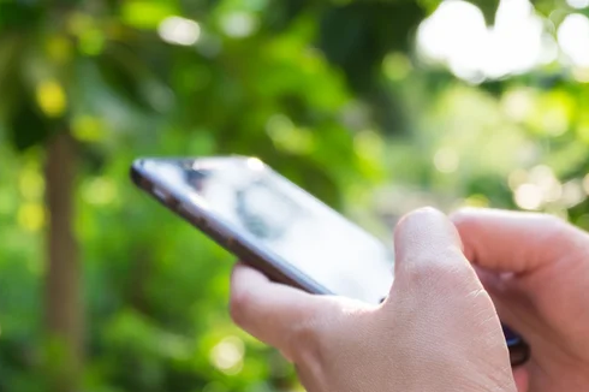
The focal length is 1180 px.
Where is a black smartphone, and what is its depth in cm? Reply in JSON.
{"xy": [279, 229], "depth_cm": 36.7}
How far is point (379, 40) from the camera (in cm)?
46.3
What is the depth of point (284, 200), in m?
0.39
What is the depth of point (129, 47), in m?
0.53
